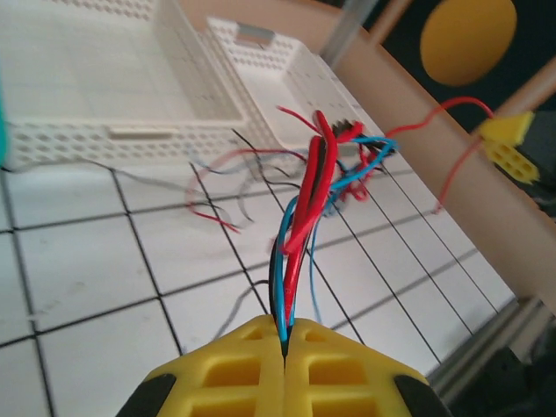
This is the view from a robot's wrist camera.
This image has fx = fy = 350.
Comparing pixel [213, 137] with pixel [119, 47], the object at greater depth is pixel [119, 47].
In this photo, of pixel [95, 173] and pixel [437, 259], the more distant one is pixel [437, 259].
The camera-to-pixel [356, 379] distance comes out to 7 cm.
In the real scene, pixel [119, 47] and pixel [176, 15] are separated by 10 cm, point to point.
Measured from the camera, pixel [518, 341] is 55 cm away.
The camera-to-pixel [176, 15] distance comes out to 53 cm.
